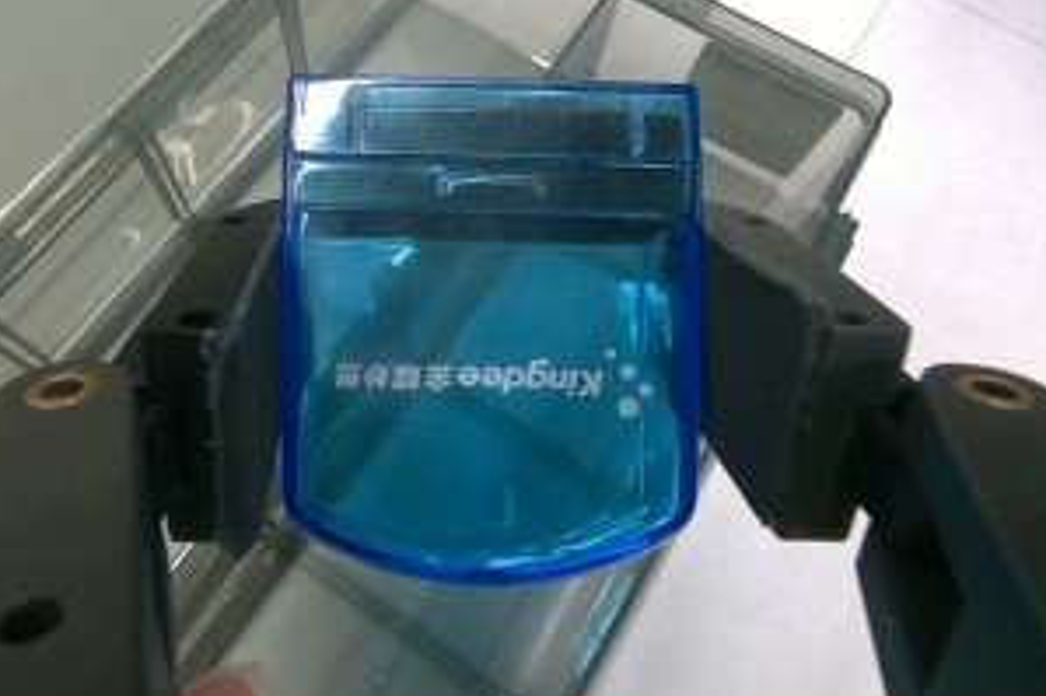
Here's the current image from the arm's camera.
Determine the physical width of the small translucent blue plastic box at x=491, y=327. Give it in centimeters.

5.3

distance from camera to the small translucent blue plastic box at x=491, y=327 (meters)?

0.096

